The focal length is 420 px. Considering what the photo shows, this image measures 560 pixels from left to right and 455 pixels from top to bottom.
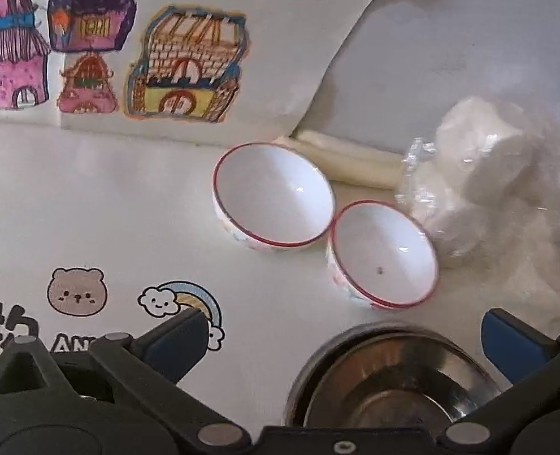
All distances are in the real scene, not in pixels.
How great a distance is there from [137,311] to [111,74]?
16.3 cm

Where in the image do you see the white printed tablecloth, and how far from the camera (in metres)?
[57,217], 0.261 metres

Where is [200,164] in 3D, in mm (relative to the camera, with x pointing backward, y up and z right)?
(-327, 49, -63)

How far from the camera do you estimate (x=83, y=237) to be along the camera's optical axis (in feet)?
0.857

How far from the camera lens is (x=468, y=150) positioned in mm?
270

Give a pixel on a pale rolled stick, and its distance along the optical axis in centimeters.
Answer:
(352, 160), 35.6 centimeters

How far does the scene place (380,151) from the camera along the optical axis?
0.373 metres

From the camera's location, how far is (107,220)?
27.4 centimetres

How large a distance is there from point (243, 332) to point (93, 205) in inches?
5.29

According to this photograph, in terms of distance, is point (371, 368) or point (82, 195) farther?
point (82, 195)

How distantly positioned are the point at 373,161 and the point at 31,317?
0.975 ft

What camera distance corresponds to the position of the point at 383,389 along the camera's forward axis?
258mm

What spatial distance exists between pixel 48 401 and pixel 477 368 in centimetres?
27.7

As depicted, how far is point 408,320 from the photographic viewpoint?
1.023 ft

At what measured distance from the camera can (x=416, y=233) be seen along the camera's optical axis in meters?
0.318

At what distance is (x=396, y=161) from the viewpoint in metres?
0.373

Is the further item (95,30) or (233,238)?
(233,238)

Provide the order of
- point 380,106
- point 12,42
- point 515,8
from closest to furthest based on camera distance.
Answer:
point 12,42, point 515,8, point 380,106

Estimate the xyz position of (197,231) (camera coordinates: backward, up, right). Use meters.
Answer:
(-0.295, -0.003, -0.058)
